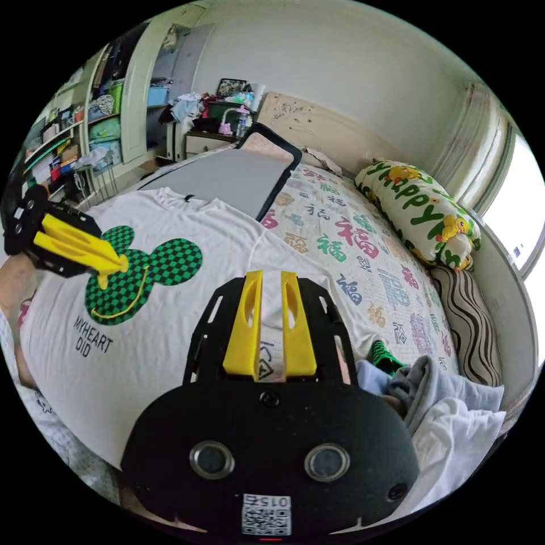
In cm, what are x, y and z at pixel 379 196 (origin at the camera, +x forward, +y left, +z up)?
(92.2, -77.9, 56.4)

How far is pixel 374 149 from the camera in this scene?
117.2cm

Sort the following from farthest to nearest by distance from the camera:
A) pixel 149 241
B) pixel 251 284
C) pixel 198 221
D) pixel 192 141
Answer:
pixel 192 141 → pixel 198 221 → pixel 149 241 → pixel 251 284

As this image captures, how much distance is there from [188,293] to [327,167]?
1447mm

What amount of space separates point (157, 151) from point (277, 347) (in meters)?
2.807

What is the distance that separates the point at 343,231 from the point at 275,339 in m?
0.474

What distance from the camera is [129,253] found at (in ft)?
0.833

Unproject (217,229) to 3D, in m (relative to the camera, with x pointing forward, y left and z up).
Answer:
(0.362, 0.132, 0.108)

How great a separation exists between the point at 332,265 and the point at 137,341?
17.82 inches

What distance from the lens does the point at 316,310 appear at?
0.083 metres

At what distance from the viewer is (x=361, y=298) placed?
0.367m

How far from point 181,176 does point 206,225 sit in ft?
1.200

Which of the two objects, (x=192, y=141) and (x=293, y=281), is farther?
(x=192, y=141)

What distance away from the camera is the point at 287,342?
0.225ft

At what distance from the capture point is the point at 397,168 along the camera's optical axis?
2.499 ft

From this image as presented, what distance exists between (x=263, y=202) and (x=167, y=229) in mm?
320

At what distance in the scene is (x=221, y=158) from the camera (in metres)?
0.740

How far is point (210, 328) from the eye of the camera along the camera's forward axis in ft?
0.244

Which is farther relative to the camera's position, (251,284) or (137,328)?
(137,328)

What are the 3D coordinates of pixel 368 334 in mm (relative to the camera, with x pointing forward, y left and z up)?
(299, -211, -130)

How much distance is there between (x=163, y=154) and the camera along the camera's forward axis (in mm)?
1632

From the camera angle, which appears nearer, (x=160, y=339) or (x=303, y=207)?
(x=160, y=339)

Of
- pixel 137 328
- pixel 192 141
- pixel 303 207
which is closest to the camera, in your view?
pixel 137 328
